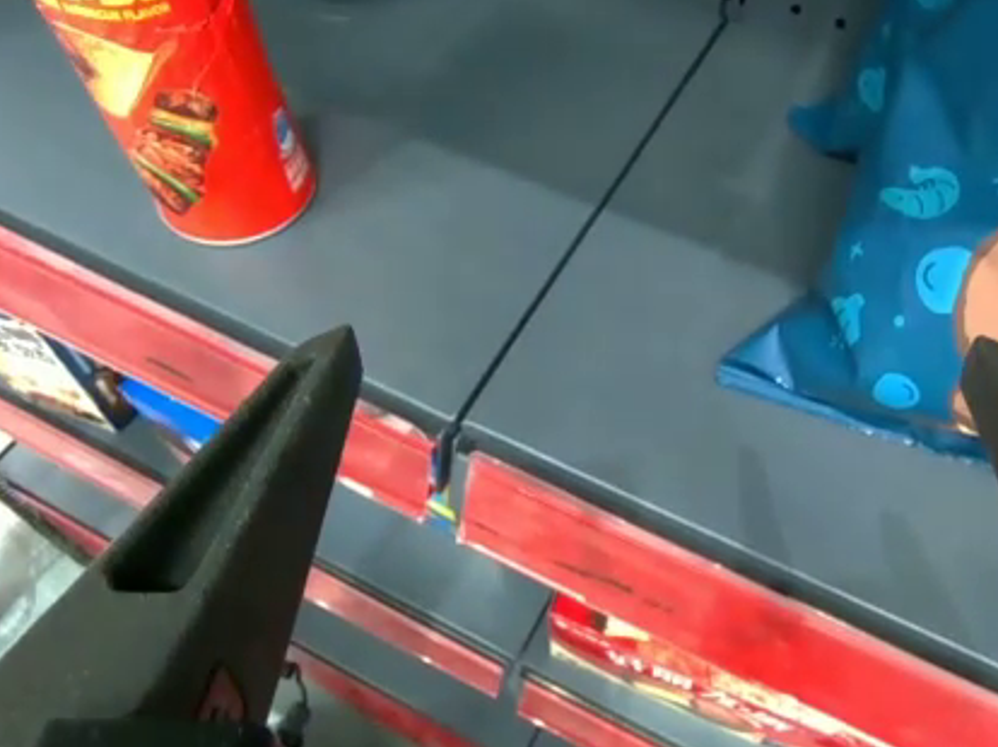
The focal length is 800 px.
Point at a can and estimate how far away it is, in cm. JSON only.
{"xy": [145, 6], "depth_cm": 25.3}
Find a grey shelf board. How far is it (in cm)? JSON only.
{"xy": [483, 63], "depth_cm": 40.4}
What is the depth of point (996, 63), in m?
0.237
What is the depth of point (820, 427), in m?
0.304
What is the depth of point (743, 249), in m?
0.349
